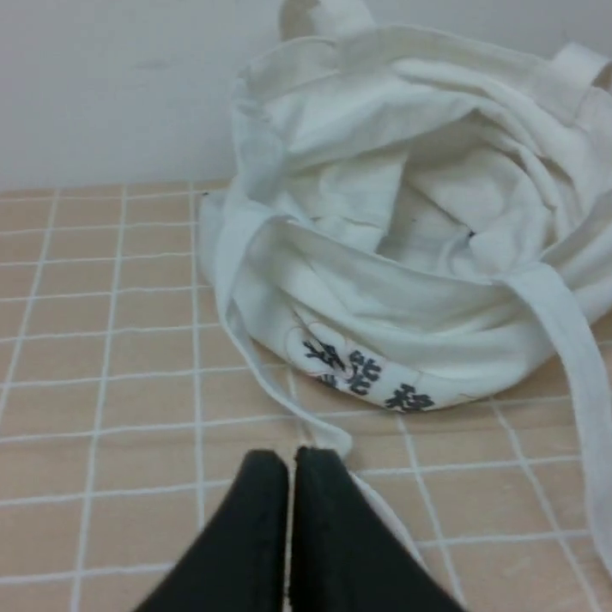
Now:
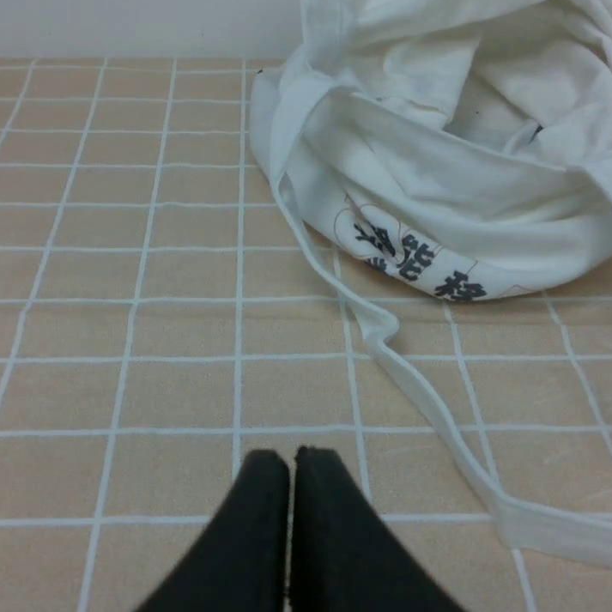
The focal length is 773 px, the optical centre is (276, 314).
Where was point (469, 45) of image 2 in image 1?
[397, 161]
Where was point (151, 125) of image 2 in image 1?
[105, 252]
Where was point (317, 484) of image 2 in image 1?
on the gripper
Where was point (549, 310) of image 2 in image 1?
[497, 414]
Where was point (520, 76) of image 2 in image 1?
[449, 184]
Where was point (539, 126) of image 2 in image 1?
[471, 232]
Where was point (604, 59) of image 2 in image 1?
[523, 167]
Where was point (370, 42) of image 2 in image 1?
[307, 167]
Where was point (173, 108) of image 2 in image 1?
[126, 233]
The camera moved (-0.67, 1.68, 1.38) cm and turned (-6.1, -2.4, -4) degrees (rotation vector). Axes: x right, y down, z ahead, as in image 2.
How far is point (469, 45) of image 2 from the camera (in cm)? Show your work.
Match in image 1: (397, 161)
Lens distortion: small
Corrected for the turn = (397, 161) rotated by (6.1, 2.4, 4) degrees = (448, 82)
Disparity in y = 82 - 45 = 37 px
Pixels from centre = 82 - 314 = -232 px
Depth = (focal length × move down - pixels from centre × move ahead) / disparity = (773 × 1.68 - (-232) × 1.38) / 37 = (1298.64 - (-320.16)) / 37 = 1618.8 / 37 = 43.8 cm
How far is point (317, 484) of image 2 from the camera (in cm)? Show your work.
Match in image 1: it moves with the camera, so can't triangulate
Estimated depth ≈ 10.1 cm
